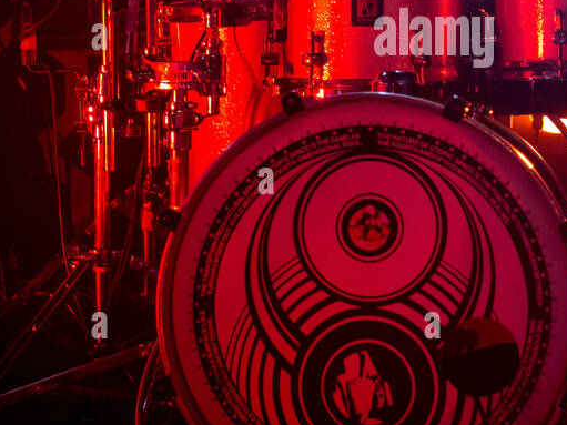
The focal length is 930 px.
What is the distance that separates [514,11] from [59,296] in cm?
177

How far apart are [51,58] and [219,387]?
2.83 meters

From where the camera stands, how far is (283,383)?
234 cm

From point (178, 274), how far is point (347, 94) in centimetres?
61

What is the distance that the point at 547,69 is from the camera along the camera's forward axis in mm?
2934

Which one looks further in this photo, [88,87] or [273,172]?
[88,87]

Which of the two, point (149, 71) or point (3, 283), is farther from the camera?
point (3, 283)

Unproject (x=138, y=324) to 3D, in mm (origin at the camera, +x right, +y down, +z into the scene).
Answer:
(-592, 456, 4133)

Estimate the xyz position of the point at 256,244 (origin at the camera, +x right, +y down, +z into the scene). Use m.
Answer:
(-0.06, 0.08, 2.33)

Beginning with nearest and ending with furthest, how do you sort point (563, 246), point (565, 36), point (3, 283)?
point (563, 246), point (565, 36), point (3, 283)

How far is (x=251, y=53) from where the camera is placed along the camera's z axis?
11.9 feet

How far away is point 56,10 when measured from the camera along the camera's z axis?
4707mm

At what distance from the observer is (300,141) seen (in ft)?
7.48

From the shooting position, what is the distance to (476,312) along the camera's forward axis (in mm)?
2222

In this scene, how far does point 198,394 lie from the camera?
2383 millimetres

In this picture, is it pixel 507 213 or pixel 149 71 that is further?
pixel 149 71

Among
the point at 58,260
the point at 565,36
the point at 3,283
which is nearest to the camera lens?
the point at 565,36

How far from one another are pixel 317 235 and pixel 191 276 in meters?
0.33

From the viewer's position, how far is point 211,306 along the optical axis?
2371 millimetres

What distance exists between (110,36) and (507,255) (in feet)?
5.25

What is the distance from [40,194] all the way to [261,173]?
287cm

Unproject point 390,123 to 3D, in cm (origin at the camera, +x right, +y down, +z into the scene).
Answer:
(26, -21, 223)

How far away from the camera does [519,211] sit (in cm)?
215
